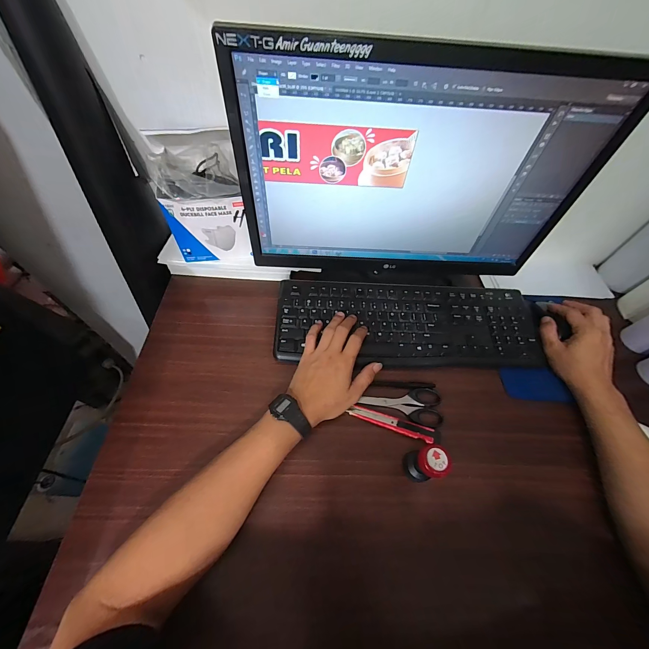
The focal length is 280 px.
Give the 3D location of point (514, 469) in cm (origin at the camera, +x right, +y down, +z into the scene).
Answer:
(26.3, 20.1, 38.8)

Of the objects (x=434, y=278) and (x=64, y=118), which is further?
(x=434, y=278)

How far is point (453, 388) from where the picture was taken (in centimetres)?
43.6

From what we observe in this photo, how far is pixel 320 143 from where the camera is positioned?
31.6cm

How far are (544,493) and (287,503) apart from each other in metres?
0.340

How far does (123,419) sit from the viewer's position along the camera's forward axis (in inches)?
15.28

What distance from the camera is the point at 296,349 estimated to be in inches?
17.51

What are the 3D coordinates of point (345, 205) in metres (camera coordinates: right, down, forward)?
(0.037, -0.215, 0.505)

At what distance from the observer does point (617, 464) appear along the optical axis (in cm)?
36.8

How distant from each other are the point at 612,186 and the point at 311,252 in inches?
24.80

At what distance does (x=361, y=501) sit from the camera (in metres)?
0.360

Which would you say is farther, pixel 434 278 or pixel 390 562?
pixel 434 278

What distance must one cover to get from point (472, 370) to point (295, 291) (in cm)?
31.9

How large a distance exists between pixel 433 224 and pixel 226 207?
1.059 ft

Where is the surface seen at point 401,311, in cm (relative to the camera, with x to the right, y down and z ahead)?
(13.3, -2.2, 48.3)

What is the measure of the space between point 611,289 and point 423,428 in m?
0.543

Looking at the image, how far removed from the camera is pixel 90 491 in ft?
1.111

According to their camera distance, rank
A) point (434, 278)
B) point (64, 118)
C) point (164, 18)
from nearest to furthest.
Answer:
point (164, 18)
point (64, 118)
point (434, 278)

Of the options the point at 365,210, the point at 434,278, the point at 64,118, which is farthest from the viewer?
the point at 434,278

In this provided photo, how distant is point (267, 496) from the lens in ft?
1.134

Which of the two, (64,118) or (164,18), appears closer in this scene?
(164,18)

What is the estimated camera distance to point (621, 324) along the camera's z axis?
1.845 feet

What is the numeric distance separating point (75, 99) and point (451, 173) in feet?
1.619
